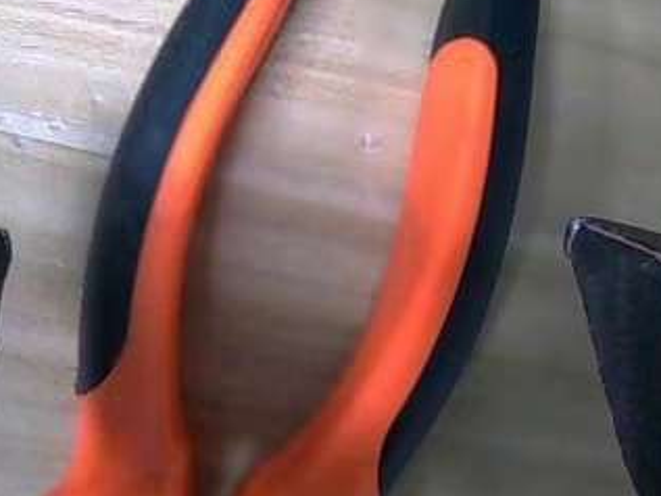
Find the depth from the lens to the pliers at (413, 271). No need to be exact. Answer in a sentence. Along the camera's viewing axis, the pliers at (413, 271) are 118 millimeters out.
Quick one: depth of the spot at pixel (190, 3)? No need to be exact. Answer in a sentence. The spot at pixel (190, 3) lies at roughly 117 millimeters from the camera.
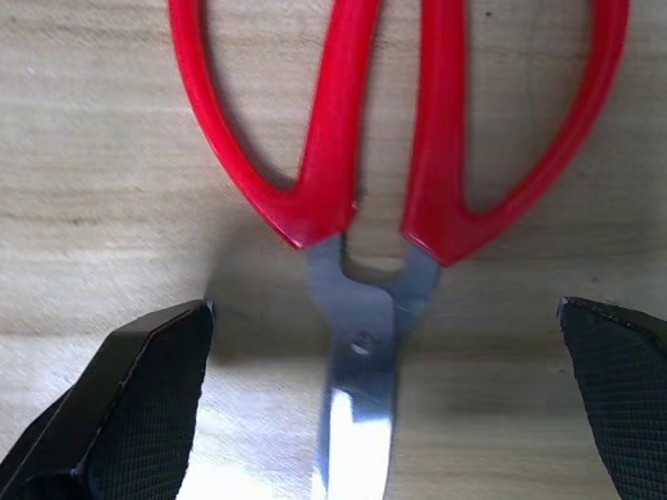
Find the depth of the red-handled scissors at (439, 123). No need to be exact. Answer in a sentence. Along the camera's viewing axis, the red-handled scissors at (439, 123) are 103 millimeters out.
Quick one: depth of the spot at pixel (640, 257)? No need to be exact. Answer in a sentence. The spot at pixel (640, 257) lies at roughly 105 millimeters from the camera.
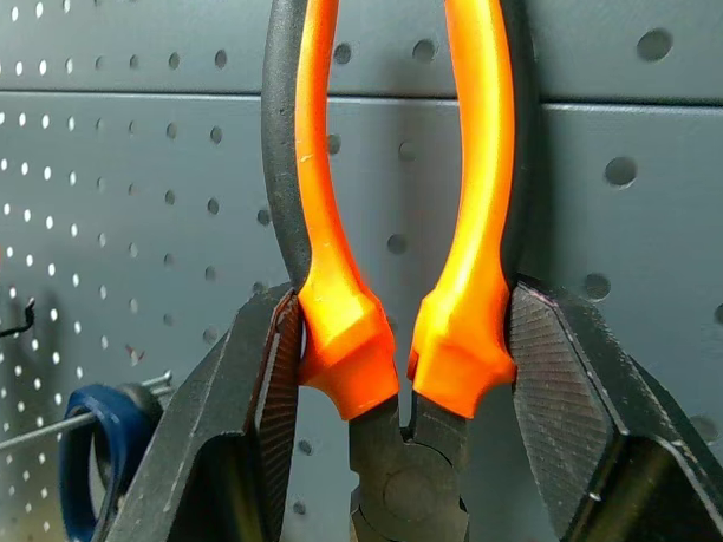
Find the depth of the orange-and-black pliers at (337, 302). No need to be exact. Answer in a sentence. Along the camera's viewing axis, the orange-and-black pliers at (337, 302) are 83 millimeters out.
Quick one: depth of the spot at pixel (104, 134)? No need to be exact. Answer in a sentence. The spot at pixel (104, 134) lies at roughly 191 millimeters from the camera.
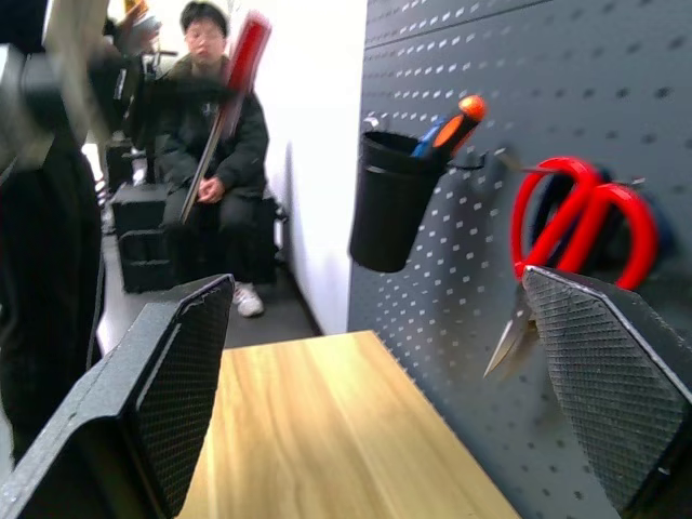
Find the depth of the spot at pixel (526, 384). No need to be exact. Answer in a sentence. Along the camera's viewing axis, the spot at pixel (526, 384) is 346 millimeters out.
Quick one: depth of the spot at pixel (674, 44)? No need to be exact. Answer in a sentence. The spot at pixel (674, 44) lies at roughly 221 millimeters from the camera.
